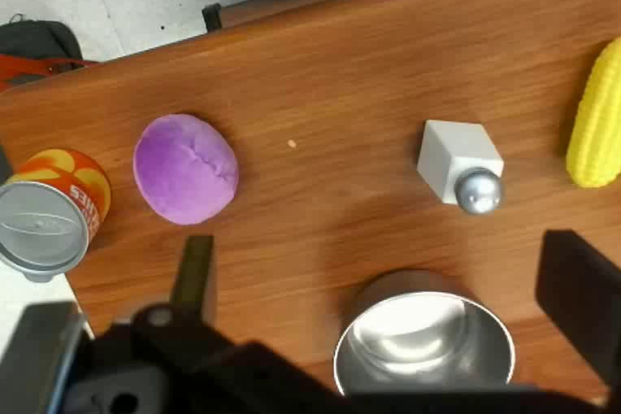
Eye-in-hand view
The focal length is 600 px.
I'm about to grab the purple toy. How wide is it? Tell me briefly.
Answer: The purple toy has a width of 5.8 cm.
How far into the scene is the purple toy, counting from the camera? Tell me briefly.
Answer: In this image, the depth of the purple toy is roughly 33.9 cm.
